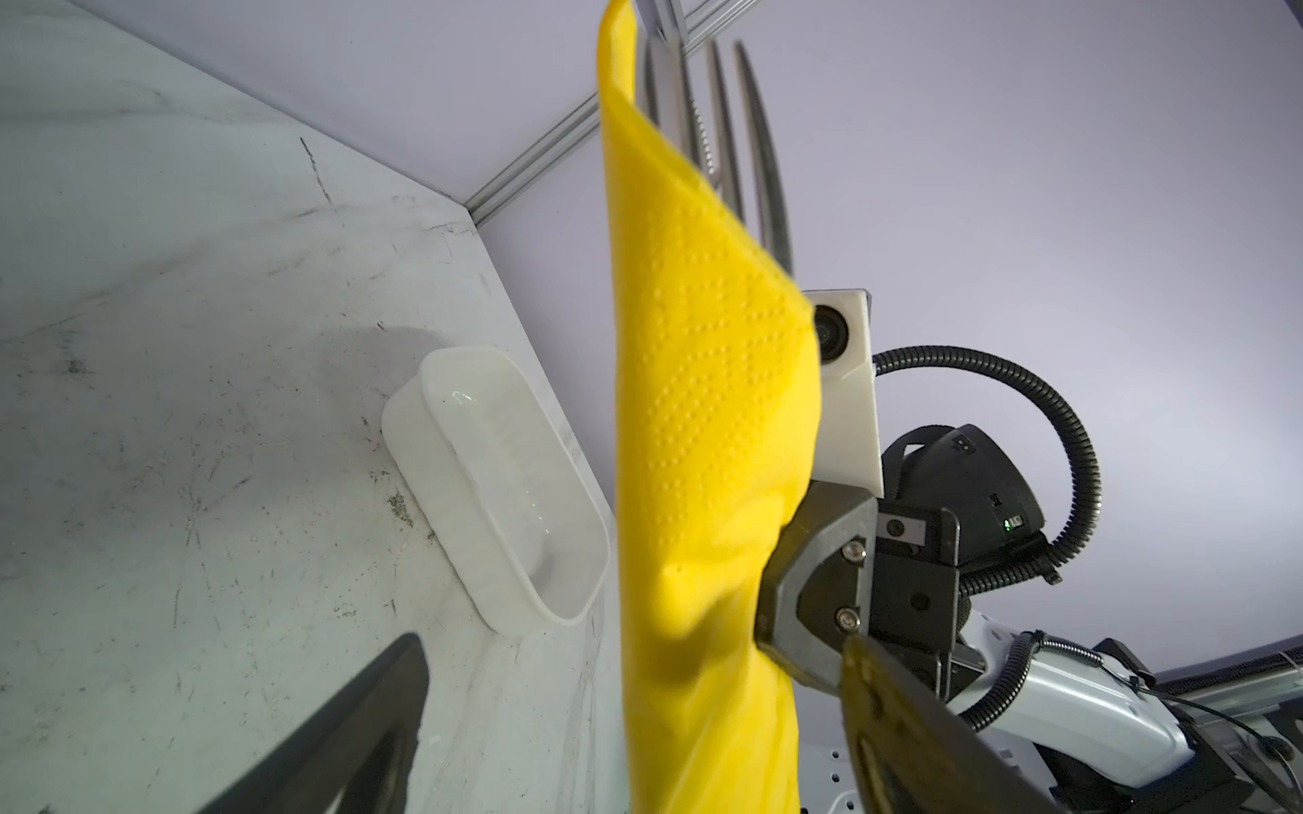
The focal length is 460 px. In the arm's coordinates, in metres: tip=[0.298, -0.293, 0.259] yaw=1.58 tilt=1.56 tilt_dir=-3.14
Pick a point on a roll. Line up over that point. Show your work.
Roll: pixel (704, 422)
Where the gripper would land: (635, 667)
Gap right in the picture: about -0.039 m (measured in the arm's xy plane; from this camera angle, the point appears right of the landing spot)
Gap up in the picture: about -0.002 m
Picture right, in the arm's axes = (cos(yaw), sin(yaw)) = (cos(1.58), sin(1.58)) = (-0.009, 1.000)
Picture up, in the arm's axes = (-sin(yaw), cos(yaw)) = (-1.000, -0.009)
Move = gap right * picture right + gap up * picture up = -0.039 * (-0.009, 1.000) + (-0.002) * (-1.000, -0.009) = (0.002, -0.039) m
Goal = tip + move = (0.298, -0.293) + (0.002, -0.039) = (0.300, -0.332) m
Distance to move = sqrt(0.002^2 + (-0.039)^2) = 0.039 m
Lined up before the move (within 0.02 m)? 0.039 >= 0.02, so no
